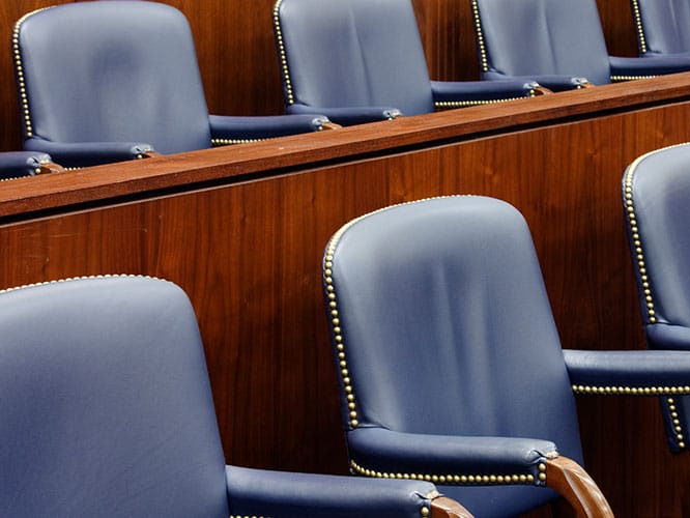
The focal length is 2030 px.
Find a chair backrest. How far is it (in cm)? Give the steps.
Location: (448, 331)
Edges: (376, 212), (550, 495)
Size in the image = √((550 - 376)² + (495 - 212)²) = 332 px
Physical size ≈ 57.6 cm
Distance from the camera = focal length · physical size / size in the image = 2030 · 57.6 / 332 = 352.2 cm
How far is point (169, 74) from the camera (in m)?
5.251
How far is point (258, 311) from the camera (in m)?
3.581
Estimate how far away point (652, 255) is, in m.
3.806
